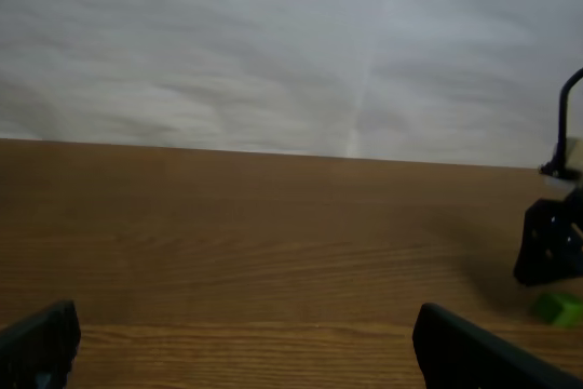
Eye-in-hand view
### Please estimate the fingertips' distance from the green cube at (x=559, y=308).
The green cube at (x=559, y=308) sits 39.5 cm from the gripper's fingertips.

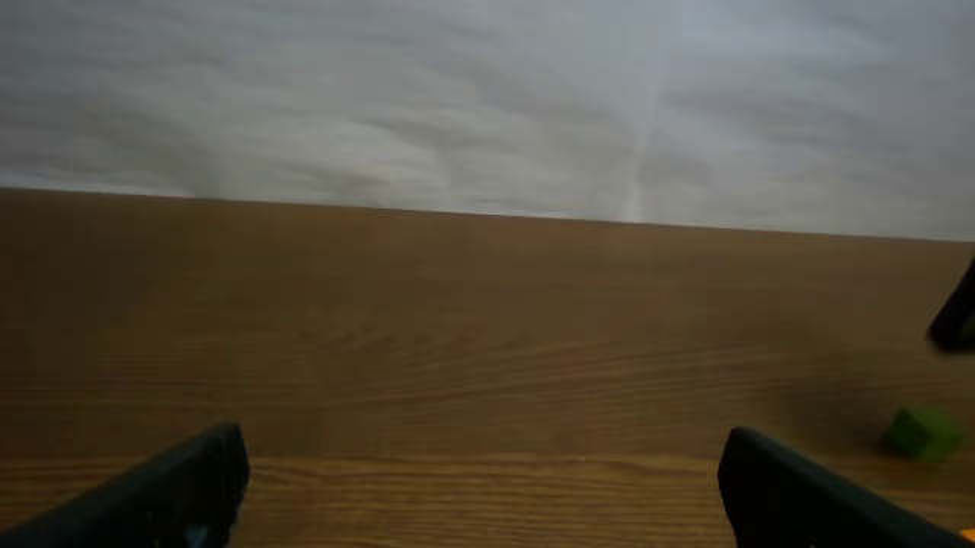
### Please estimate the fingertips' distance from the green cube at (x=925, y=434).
The green cube at (x=925, y=434) sits 39.5 cm from the gripper's fingertips.

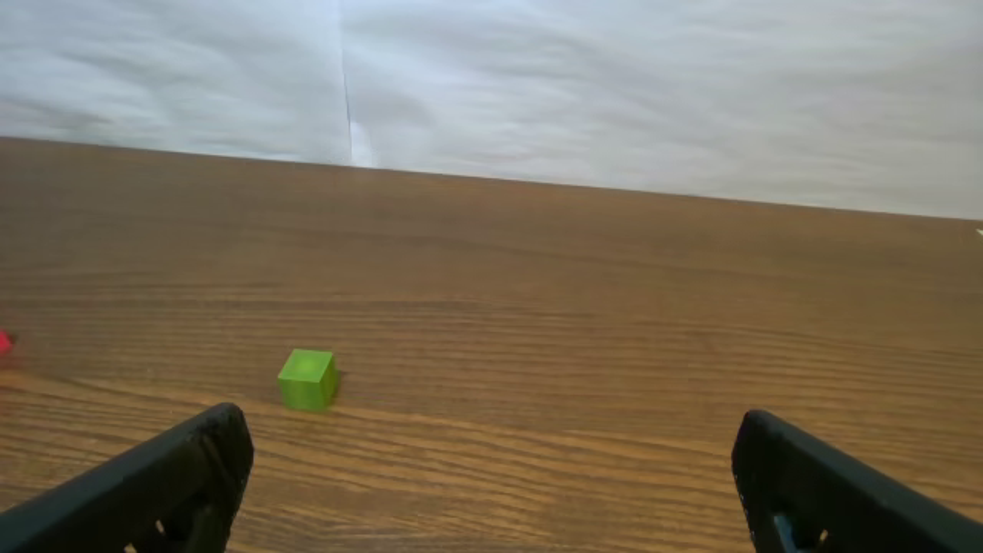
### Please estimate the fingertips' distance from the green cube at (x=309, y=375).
The green cube at (x=309, y=375) sits 23.9 cm from the gripper's fingertips.

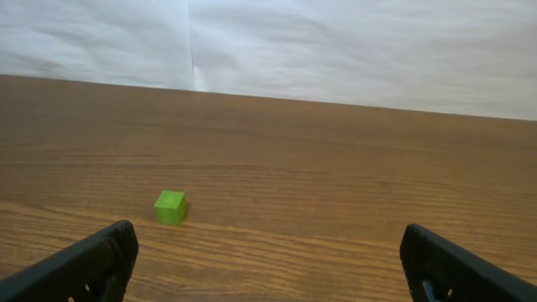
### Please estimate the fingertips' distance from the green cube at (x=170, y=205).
The green cube at (x=170, y=205) sits 23.9 cm from the gripper's fingertips.

